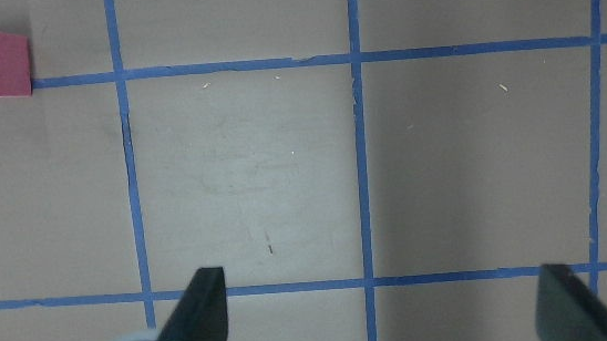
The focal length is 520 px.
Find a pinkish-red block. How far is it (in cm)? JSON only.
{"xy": [3, 51], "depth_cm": 48.8}
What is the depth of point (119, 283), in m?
0.56
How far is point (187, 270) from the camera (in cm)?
55.8
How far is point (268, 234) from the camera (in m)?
0.55
